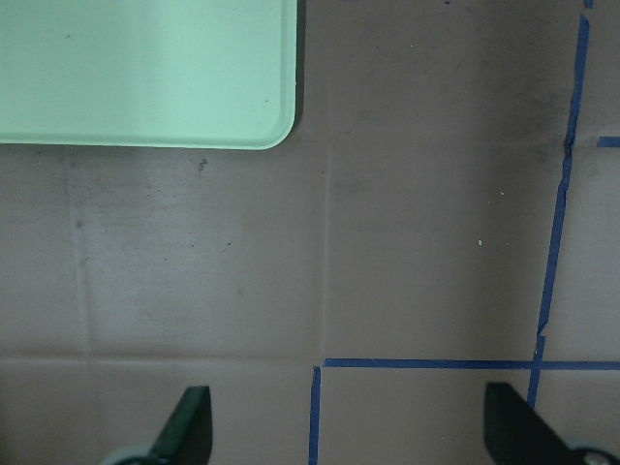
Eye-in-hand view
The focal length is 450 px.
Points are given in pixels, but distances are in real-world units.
Question: How far are point (264, 318) and point (281, 150) from each other?
Answer: About 17.5 centimetres.

Question: Point (243, 249) — depth?
Answer: About 45.4 centimetres.

Question: How far do you reckon point (243, 249) is from point (125, 318)?
Answer: About 14.7 centimetres.

Question: Report the depth value at point (563, 263).
Answer: About 46.1 centimetres.

Question: How far into the scene is point (201, 154), counting from the camera?
Answer: About 43.2 centimetres.

